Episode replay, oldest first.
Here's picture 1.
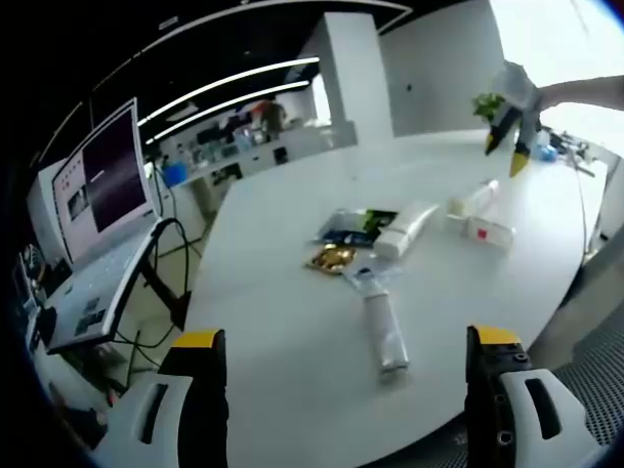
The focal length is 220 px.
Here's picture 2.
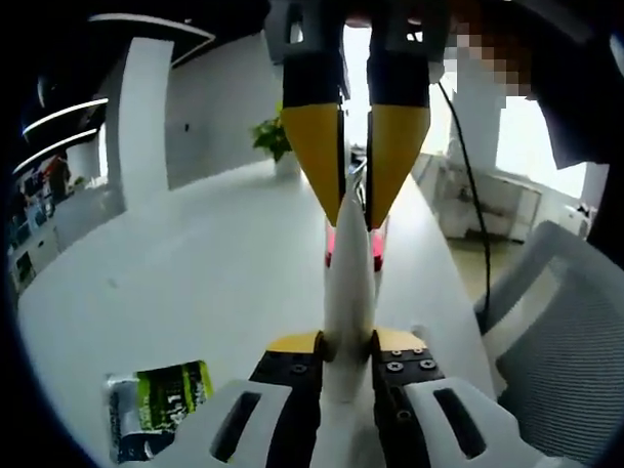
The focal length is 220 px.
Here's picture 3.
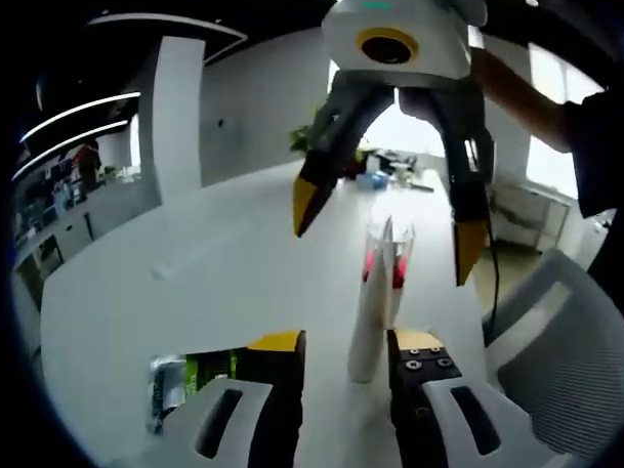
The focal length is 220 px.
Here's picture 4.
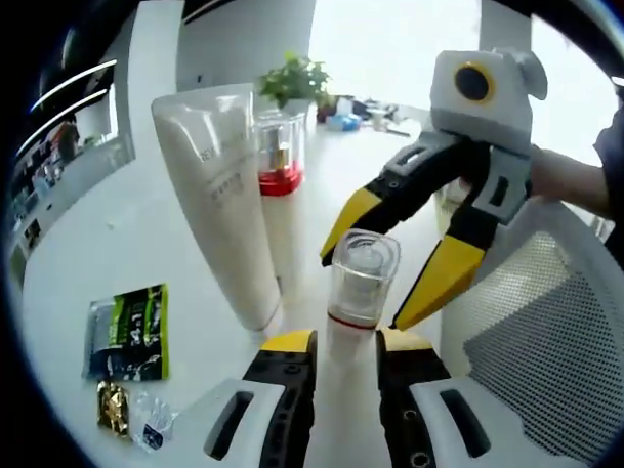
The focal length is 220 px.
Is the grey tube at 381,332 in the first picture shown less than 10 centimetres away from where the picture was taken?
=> nope
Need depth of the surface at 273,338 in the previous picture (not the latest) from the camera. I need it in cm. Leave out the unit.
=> 9.3
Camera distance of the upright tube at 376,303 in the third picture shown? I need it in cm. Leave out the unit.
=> 11.6
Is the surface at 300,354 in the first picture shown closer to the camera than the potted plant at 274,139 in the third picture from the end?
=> yep
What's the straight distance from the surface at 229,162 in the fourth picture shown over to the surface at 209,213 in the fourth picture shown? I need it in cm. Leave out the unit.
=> 2.4
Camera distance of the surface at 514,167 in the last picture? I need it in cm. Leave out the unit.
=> 8.0
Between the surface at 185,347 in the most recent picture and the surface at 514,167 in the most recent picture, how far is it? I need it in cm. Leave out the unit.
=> 29.2
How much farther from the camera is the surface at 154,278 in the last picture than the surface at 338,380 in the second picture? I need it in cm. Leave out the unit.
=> 12.4
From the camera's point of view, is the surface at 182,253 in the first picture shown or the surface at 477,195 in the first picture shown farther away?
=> surface at 182,253 in the first picture shown
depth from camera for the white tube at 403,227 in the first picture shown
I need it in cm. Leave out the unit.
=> 29.4
